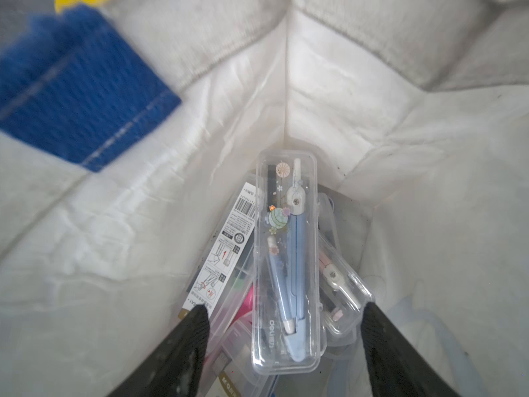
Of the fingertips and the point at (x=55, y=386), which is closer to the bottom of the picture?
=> the point at (x=55, y=386)
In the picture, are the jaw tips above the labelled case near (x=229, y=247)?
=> no
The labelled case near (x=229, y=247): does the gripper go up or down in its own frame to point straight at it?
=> down
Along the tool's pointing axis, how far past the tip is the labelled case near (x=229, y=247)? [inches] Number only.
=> 3.0
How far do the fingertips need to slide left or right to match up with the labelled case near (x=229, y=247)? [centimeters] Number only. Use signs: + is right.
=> -4.0
